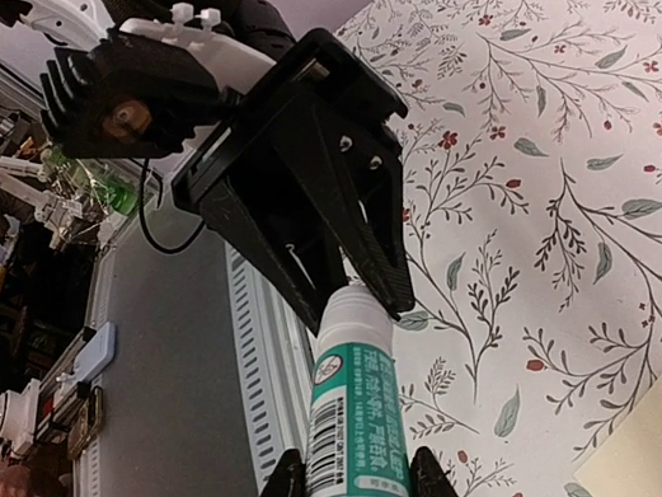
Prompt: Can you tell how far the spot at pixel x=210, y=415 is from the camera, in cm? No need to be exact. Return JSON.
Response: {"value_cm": 40}

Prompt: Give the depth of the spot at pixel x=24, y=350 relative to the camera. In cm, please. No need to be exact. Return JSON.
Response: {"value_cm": 209}

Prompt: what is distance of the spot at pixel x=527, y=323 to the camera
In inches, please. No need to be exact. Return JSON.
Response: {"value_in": 10}

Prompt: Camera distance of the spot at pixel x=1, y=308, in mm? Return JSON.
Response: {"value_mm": 2610}

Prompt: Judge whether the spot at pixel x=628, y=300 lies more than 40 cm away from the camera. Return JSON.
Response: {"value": false}

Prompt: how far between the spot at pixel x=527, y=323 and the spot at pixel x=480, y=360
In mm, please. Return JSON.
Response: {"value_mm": 37}

